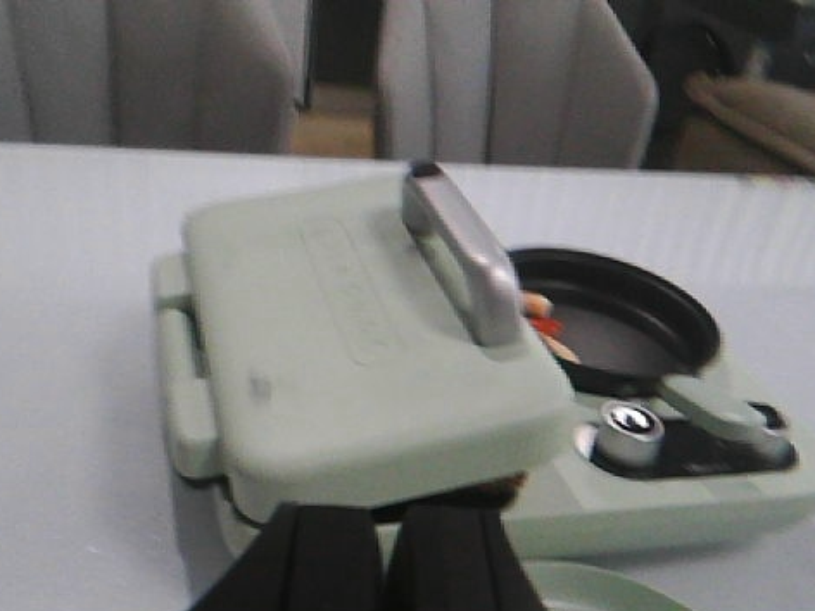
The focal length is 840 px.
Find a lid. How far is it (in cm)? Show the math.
Location: (382, 375)
Opposite edges: (209, 372), (518, 313)
Span in pixels = √((518 − 209)² + (372 − 313)²) = 315 px
Real span ≈ 15.0 cm
Depth = focal length × real span / span in pixels = 840 × 15.0 / 315 = 40.0 cm
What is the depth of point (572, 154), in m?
1.44
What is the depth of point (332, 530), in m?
0.11
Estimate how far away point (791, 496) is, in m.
0.46
